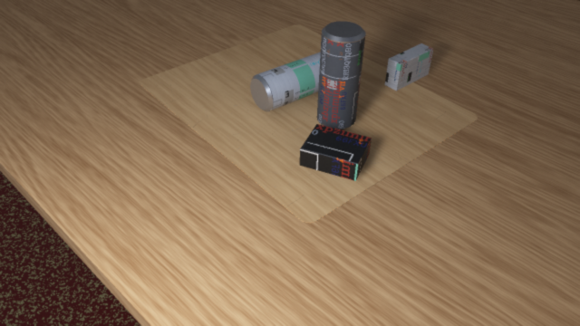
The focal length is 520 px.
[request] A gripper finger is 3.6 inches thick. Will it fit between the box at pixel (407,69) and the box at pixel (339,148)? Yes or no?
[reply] Yes
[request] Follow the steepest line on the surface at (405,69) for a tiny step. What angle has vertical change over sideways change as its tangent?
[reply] 90 degrees
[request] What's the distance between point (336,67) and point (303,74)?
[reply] 3.7 inches
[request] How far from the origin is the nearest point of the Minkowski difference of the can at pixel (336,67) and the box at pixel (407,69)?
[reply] 3.8 inches
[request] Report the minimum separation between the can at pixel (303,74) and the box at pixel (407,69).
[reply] 2.6 inches
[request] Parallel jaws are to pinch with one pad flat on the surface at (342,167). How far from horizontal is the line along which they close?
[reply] 0 degrees
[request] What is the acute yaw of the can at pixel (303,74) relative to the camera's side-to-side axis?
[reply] 37 degrees
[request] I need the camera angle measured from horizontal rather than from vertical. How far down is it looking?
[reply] 40 degrees
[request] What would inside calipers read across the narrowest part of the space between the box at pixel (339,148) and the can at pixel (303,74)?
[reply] 2.9 inches
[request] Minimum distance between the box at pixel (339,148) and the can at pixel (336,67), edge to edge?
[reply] 1.1 inches
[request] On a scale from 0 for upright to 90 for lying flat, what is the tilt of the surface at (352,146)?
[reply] 90 degrees
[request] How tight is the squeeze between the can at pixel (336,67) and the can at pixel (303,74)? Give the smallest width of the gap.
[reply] 1.1 inches
